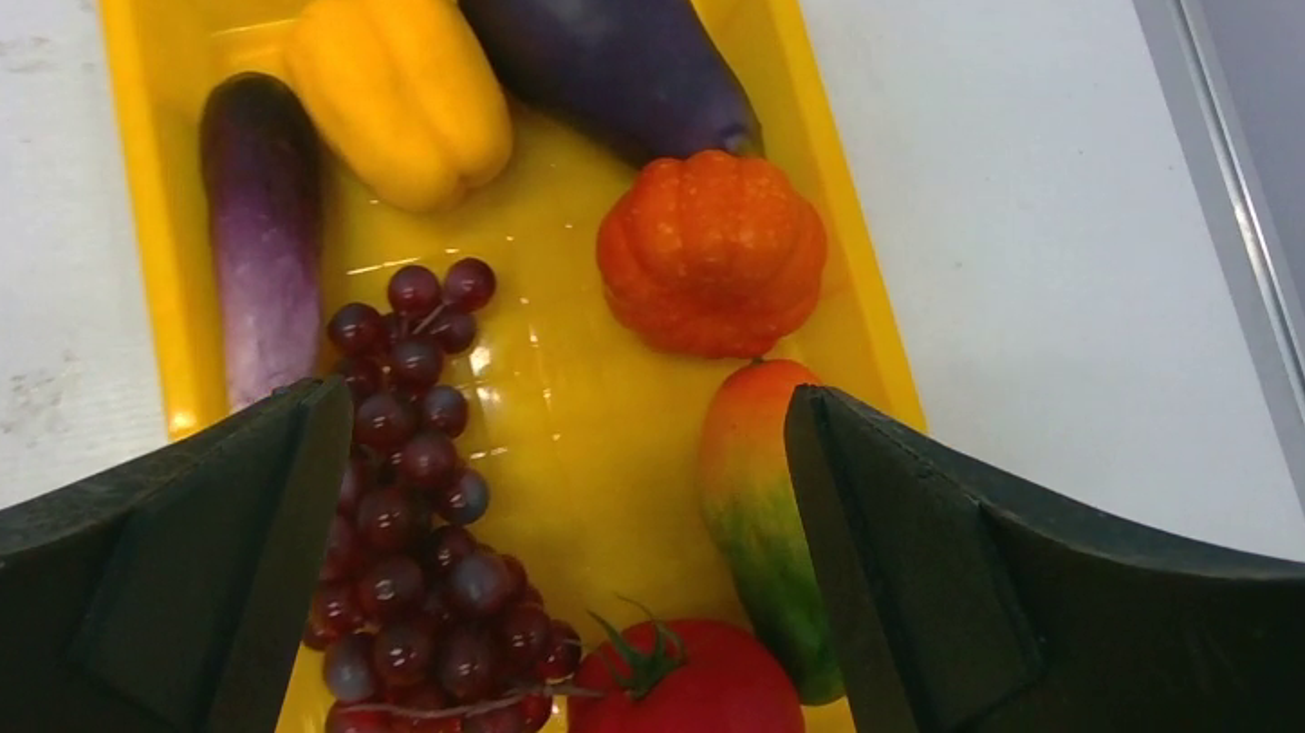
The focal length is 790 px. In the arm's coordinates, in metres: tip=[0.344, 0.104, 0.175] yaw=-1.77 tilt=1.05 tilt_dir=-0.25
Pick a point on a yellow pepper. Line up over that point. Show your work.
Yellow pepper: pixel (392, 78)
Spot straight below the gripper: (536, 416)
Offset right in the picture ≈ -0.052 m
Offset up in the picture ≈ 0.113 m
Picture right, in the arm's axes = (cos(yaw), sin(yaw)) = (cos(-1.77), sin(-1.77)) = (-0.198, -0.980)
Picture up, in the arm's axes = (-sin(yaw), cos(yaw)) = (0.980, -0.198)
Move = offset right · picture right + offset up · picture up = -0.052 · (-0.198, -0.980) + 0.113 · (0.980, -0.198) = (0.121, 0.029) m
Goal = tip + move = (0.344, 0.104) + (0.121, 0.029) = (0.465, 0.133) m
Length of the move = √(0.121² + 0.029²) = 0.124 m
Lined up before moving (within 0.02 m)? 0.124 ≥ 0.02, so no
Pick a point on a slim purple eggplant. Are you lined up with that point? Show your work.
Slim purple eggplant: pixel (259, 145)
Spot straight below the gripper: (536, 416)
Offset right in the picture ≈ -0.102 m
Offset up in the picture ≈ 0.095 m
Picture right, in the arm's axes = (cos(yaw), sin(yaw)) = (cos(-1.77), sin(-1.77)) = (-0.198, -0.980)
Picture up, in the arm's axes = (-sin(yaw), cos(yaw)) = (0.980, -0.198)
Move = offset right · picture right + offset up · picture up = -0.102 · (-0.198, -0.980) + 0.095 · (0.980, -0.198) = (0.113, 0.081) m
Goal = tip + move = (0.344, 0.104) + (0.113, 0.081) = (0.457, 0.185) m
Length of the move = √(0.113² + 0.081²) = 0.139 m
Lined up (within 0.02 m)? 0.139 ≥ 0.02, so no
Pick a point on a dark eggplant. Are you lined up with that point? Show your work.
Dark eggplant: pixel (605, 56)
Spot straight below the gripper: (536, 416)
Offset right in the picture ≈ 0.022 m
Offset up in the picture ≈ 0.125 m
Picture right, in the arm's axes = (cos(yaw), sin(yaw)) = (cos(-1.77), sin(-1.77)) = (-0.198, -0.980)
Picture up, in the arm's axes = (-sin(yaw), cos(yaw)) = (0.980, -0.198)
Move = offset right · picture right + offset up · picture up = 0.022 · (-0.198, -0.980) + 0.125 · (0.980, -0.198) = (0.118, -0.046) m
Goal = tip + move = (0.344, 0.104) + (0.118, -0.046) = (0.462, 0.058) m
Length of the move = √(0.118² + (-0.046)²) = 0.127 m
Lined up (within 0.02 m)? 0.127 ≥ 0.02, so no
